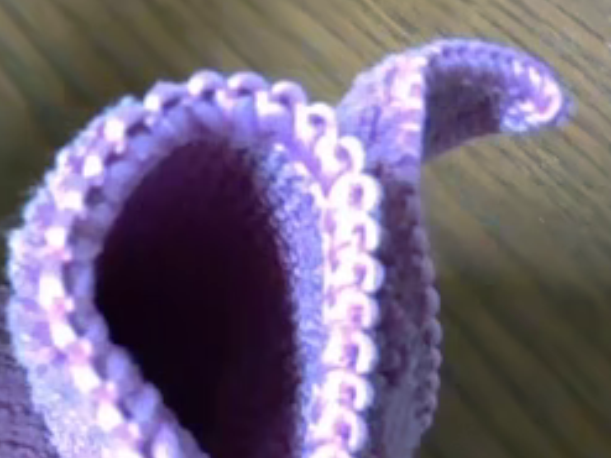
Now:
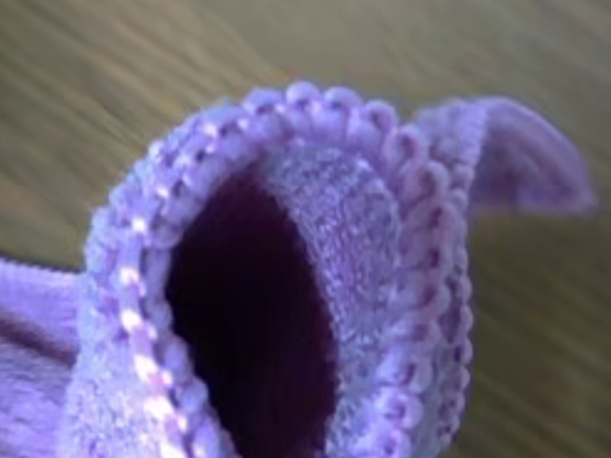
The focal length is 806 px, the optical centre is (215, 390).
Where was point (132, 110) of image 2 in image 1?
out of view
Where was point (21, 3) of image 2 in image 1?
out of view
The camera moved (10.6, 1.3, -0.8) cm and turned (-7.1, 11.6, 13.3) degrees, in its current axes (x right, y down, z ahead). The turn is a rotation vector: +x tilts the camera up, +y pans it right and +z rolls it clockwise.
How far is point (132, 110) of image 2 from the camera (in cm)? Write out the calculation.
In image 1: out of view, so can't triangulate
Depth ≈ 20.7 cm
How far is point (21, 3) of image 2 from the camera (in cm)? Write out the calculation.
In image 1: out of view, so can't triangulate
Depth ≈ 21.0 cm
